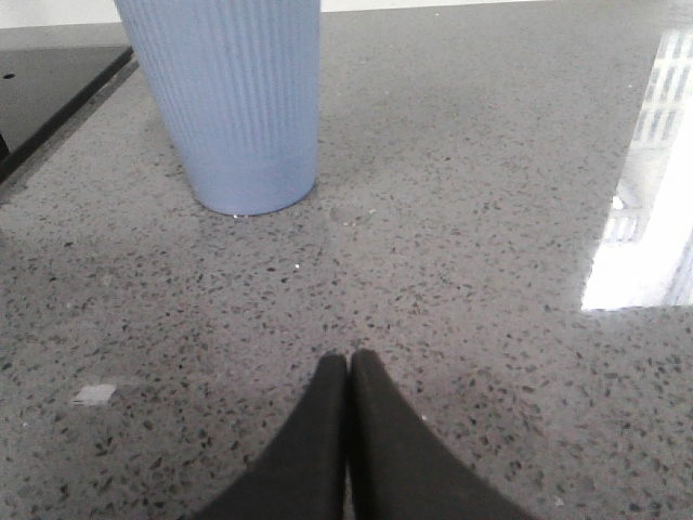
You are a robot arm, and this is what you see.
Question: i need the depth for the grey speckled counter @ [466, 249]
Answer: The camera is 21 centimetres from the grey speckled counter @ [466, 249].

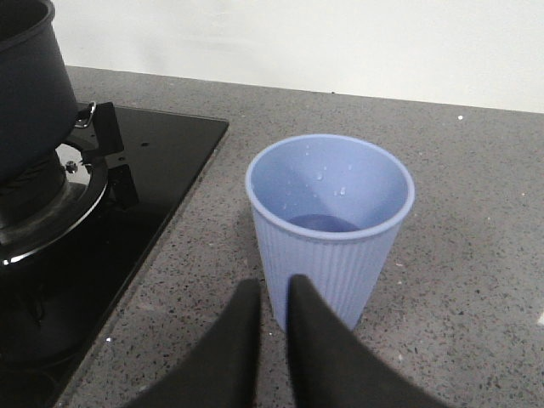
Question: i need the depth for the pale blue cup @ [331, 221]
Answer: The camera is 26 centimetres from the pale blue cup @ [331, 221].

